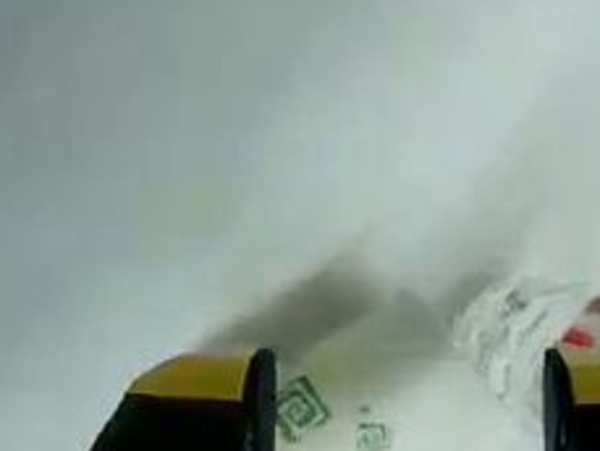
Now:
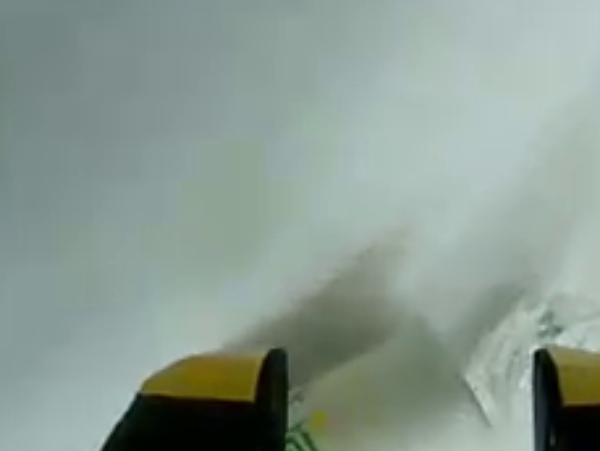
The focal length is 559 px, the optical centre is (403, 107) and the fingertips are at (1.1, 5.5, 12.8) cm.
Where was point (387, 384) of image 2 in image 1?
[378, 343]
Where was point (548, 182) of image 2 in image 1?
[518, 181]
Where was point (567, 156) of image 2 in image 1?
[534, 159]
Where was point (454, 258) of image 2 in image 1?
[428, 248]
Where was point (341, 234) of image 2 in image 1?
[321, 228]
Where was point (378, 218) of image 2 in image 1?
[360, 212]
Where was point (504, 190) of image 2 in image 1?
[474, 186]
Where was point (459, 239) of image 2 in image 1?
[433, 231]
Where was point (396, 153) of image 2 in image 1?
[377, 154]
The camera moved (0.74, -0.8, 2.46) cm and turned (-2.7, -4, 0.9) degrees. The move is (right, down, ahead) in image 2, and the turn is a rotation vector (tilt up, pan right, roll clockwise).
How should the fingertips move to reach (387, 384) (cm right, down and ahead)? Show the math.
In image 1: (378, 343)
Lens distortion: too large to triangulate
Depth by eye ≈ 13.0 cm
Right of the camera ≈ -0.4 cm
Down from the camera ≈ 7.1 cm
From the fingertips = (right, down, depth) - fingertips = (-0.4, 7.1, 13.0) - (1.1, 5.5, 12.8) = (-1.5, 1.6, 0.2) cm
Between the fingers? maybe
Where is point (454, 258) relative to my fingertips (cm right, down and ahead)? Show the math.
In image 1: (428, 248)
Lens distortion: small
Without the rotation = (428, 248) rotated by (2.7, 4, -0.9) degrees = (469, 220)
Parallax in y = 220 - 258 = -38 px
Pixels from centre = 220 - 107 = 113 px
Depth = (focal length × move down - pixels from centre × move ahead) / parallax = (559 × (-0.8) - 113 × 2.46) / (-38) = (-447.2 - 277.98) / (-38) = -725.18 / (-38) = 19.1 cm
Right of the camera ≈ 1.8 cm
Down from the camera ≈ 5.3 cm
From the fingertips = (right, down, depth) - fingertips = (1.8, 5.3, 19.1) - (1.1, 5.5, 12.8) = (0.7, -0.2, 6.3) cm
Between the fingers? no
